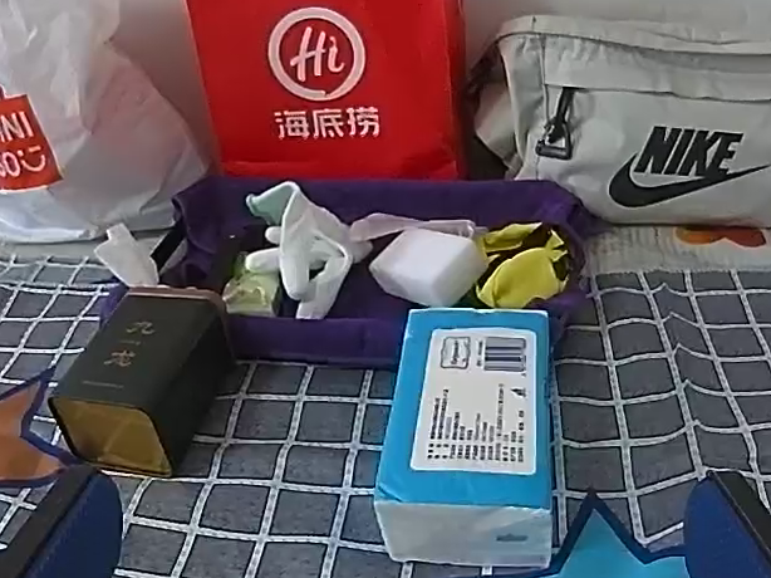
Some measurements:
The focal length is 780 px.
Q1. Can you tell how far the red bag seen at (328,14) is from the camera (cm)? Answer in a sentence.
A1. The depth of the red bag seen at (328,14) is 63.3 cm.

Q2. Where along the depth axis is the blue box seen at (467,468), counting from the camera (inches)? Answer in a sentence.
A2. Relative to the camera, the blue box seen at (467,468) sits at a depth of 15.3 in.

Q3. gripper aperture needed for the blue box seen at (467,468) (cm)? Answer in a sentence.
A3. The blue box seen at (467,468) measures 8.7 cm across.

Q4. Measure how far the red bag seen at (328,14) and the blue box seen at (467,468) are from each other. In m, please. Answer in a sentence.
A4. The red bag seen at (328,14) and the blue box seen at (467,468) are 0.412 m apart.

